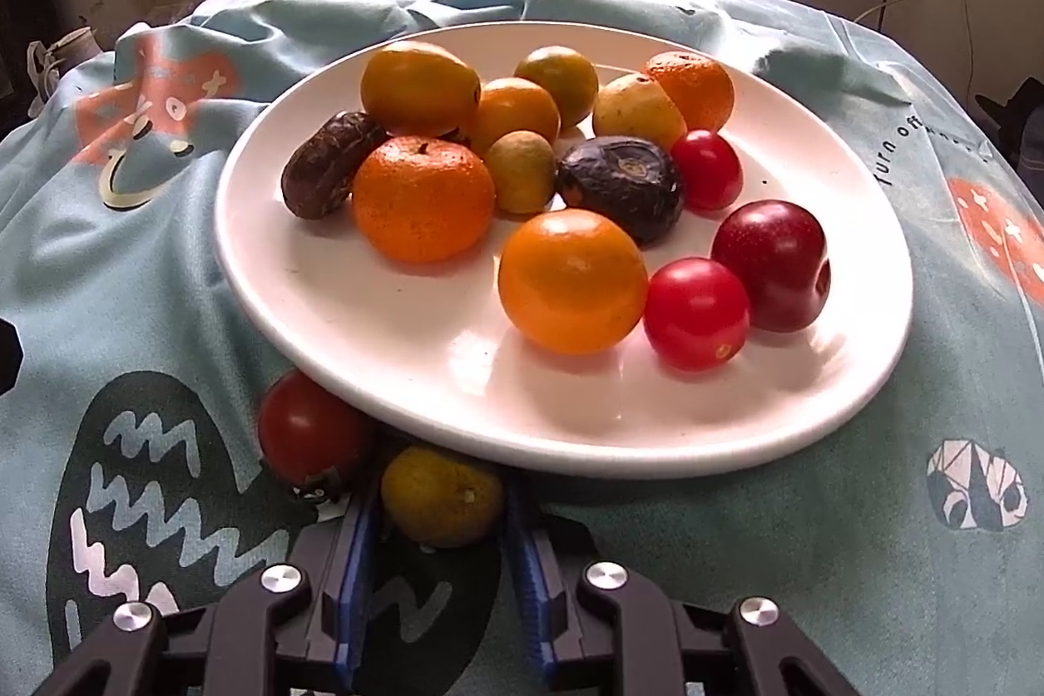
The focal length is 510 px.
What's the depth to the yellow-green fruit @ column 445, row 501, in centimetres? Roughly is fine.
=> 11 cm.
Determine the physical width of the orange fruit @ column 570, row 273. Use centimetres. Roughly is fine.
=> roughly 4 cm
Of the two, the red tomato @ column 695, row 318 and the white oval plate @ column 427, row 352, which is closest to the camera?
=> I'd say the red tomato.
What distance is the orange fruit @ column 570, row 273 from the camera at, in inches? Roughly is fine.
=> Its depth is about 5 in.
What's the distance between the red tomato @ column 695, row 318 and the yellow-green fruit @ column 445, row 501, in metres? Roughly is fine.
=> Just about 0.07 m.
